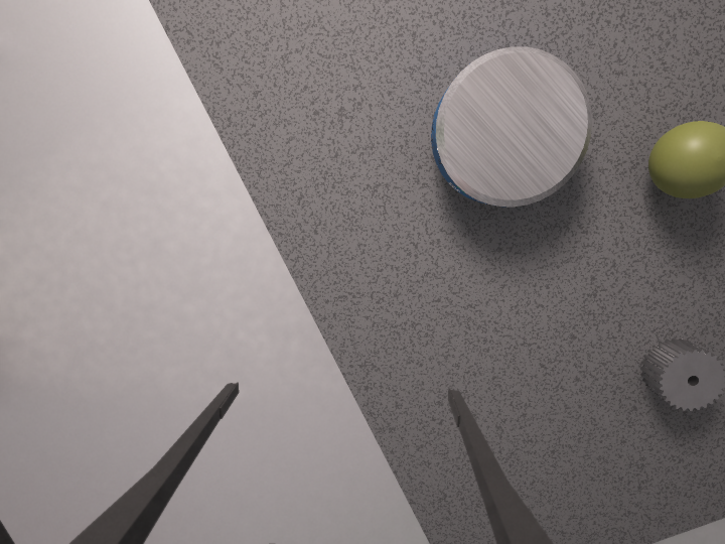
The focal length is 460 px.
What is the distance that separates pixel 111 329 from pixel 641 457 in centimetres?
38.1

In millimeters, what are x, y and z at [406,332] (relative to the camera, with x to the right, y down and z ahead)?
(30, 41, 311)

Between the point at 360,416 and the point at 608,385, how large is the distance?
17.0 cm

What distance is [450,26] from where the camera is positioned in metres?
0.274

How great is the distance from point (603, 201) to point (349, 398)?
21.1 centimetres

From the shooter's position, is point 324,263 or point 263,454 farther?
point 263,454

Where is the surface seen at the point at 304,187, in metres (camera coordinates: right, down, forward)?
(-0.037, -0.054, 0.296)

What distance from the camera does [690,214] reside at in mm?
288

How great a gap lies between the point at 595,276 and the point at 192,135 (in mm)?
275

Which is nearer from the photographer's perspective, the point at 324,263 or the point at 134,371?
the point at 324,263

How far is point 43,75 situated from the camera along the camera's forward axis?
0.291m

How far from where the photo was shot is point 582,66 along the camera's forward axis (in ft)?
0.902

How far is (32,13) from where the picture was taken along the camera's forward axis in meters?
0.284

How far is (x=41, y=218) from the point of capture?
309 mm

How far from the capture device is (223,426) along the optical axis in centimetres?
33.2

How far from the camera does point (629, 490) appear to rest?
326 millimetres
